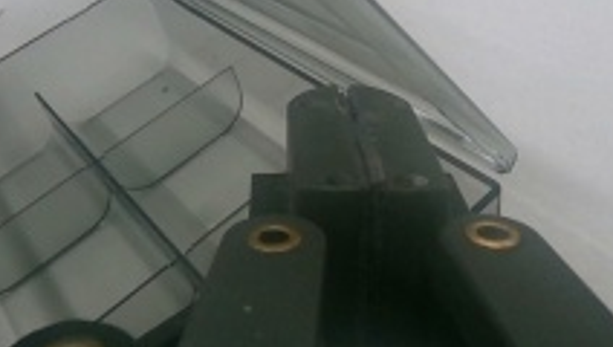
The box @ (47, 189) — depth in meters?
approximately 0.241 metres
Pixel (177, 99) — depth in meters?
approximately 0.262 metres
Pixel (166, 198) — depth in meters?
approximately 0.225 metres
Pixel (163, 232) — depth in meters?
approximately 0.211 metres
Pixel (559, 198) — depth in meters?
approximately 0.189 metres
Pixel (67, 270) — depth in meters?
approximately 0.211 metres
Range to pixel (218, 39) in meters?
approximately 0.220 metres
